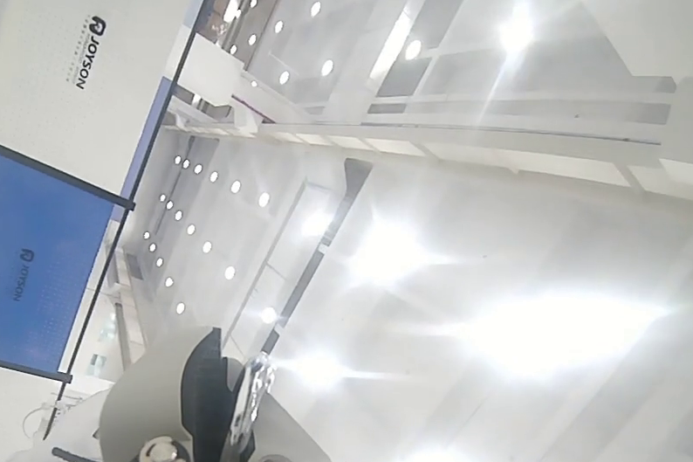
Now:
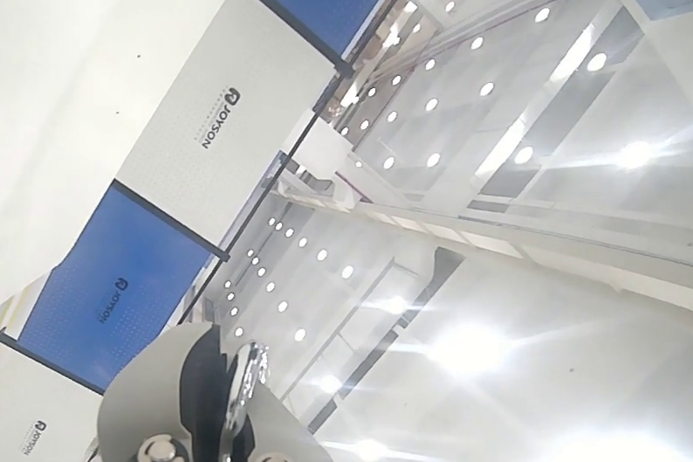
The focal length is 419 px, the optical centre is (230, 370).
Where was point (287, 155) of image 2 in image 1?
[172, 82]
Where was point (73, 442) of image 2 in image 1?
[22, 429]
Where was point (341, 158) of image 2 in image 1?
[235, 79]
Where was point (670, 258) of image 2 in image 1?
[560, 132]
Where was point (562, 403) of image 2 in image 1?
[480, 289]
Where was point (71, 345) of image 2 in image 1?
out of view
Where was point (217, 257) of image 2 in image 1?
[123, 207]
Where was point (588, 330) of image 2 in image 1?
[494, 215]
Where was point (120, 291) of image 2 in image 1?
[28, 263]
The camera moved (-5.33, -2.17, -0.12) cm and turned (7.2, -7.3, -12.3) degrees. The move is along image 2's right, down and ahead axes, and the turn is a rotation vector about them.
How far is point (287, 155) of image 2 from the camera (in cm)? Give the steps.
In image 1: (172, 82)
Lens distortion: too large to triangulate
Depth by eye ≈ 279.1 cm
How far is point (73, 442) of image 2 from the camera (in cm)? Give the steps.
In image 1: (22, 429)
Lens distortion: small
With the camera's turn undone = (22, 429) rotated by (-7.2, 7.3, 12.3) degrees = (69, 440)
Parallax in x = 69 - 73 = -4 px, too small to triangulate
Depth by eye ≈ 371.3 cm
